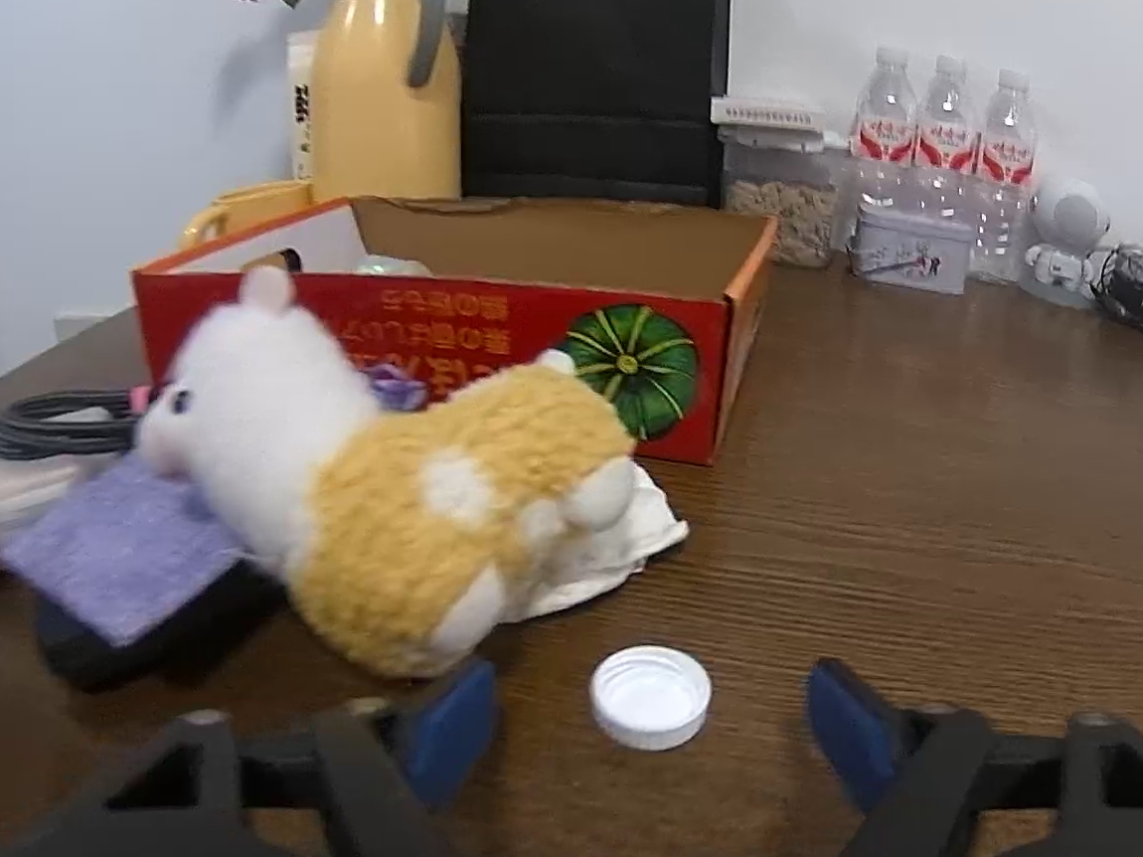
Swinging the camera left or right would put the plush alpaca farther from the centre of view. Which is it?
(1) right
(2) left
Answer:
1
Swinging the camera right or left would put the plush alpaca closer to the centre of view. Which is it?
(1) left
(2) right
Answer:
1
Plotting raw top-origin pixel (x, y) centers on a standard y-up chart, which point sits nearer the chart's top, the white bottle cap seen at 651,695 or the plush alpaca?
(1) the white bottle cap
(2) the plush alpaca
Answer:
1
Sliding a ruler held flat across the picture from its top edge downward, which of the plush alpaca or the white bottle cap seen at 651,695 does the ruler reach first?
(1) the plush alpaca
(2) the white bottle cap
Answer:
1
